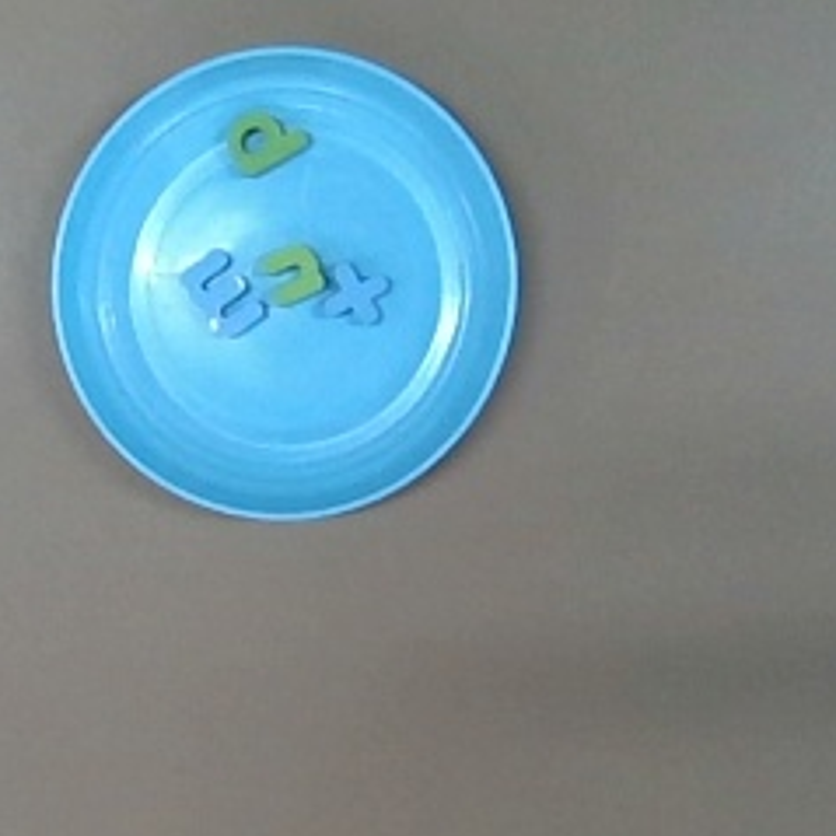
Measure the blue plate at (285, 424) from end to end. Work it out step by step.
True size ≈ 20.0 cm
Opposite edges: (118, 450), (451, 116)
Size in pixels = √((451 − 118)² + (450 − 116)²) = 472 px
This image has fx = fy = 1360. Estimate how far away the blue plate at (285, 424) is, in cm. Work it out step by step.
Depth = focal length × true size / size in pixels = 1360 × 20.0 / 472 = 57.6 cm
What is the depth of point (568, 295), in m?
0.595
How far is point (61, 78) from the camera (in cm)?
59.5
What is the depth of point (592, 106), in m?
0.580
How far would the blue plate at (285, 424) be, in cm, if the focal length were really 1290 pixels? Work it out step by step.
Depth = focal length × true size / size in pixels = 1290 × 20.0 / 472 = 54.7 cm
